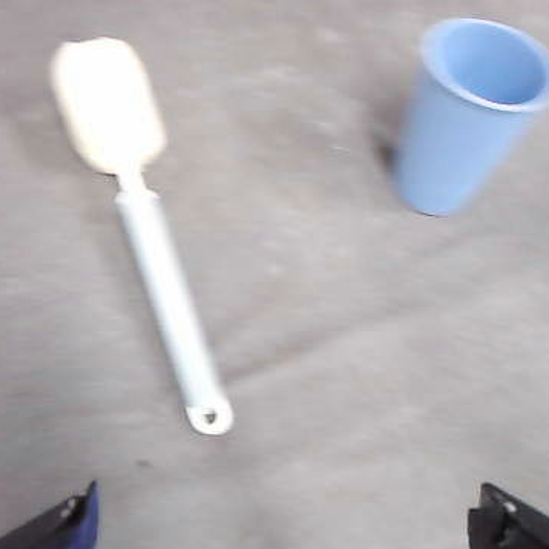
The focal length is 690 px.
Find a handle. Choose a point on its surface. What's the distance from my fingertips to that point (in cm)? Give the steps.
Where the fingertips would meet: pixel (287, 509), depth: about 13.3 cm
Handle: pixel (209, 410), depth: about 38.8 cm
Ahead = object depth - fingertip depth = 38.8 - 13.3 = 25.5 cm
Right of the fingertips: about -4.4 cm
Down from the fingertips: about -0.4 cm
Distance = sqrt(ahead^2 + right^2 + down^2) = sqrt(25.5^2 + (-4.4)^2 + (-0.4)^2) = 25.9 cm
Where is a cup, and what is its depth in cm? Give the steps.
Location: (488, 77)
Edge pixels: (420, 77), (507, 152)
Apparent size = sqrt((507 - 420)^2 + (152 - 77)^2) = 115 px
True size: about 7.1 cm
Depth = focal length * true size / apparent size = 690 * 7.1 / 115 = 42.6 cm
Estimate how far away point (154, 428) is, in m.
0.383
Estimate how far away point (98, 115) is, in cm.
43.0
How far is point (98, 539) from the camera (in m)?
0.349
